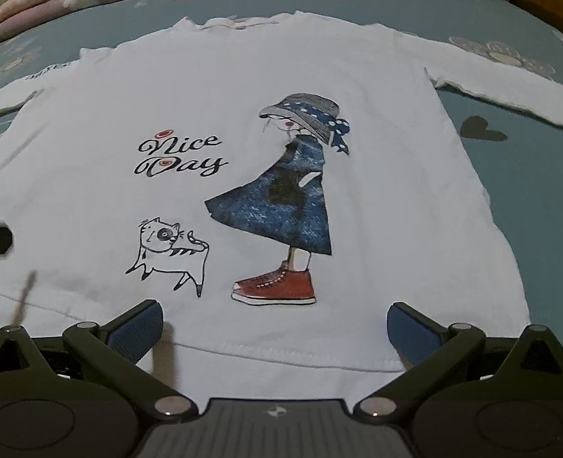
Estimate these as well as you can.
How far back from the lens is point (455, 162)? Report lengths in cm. 21.0 cm
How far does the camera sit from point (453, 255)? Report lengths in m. 0.164 m
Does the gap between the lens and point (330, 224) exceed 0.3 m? no
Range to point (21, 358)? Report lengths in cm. 6.6 cm
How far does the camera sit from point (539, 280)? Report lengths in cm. 14.9 cm
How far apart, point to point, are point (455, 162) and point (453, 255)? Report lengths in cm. 7.9 cm
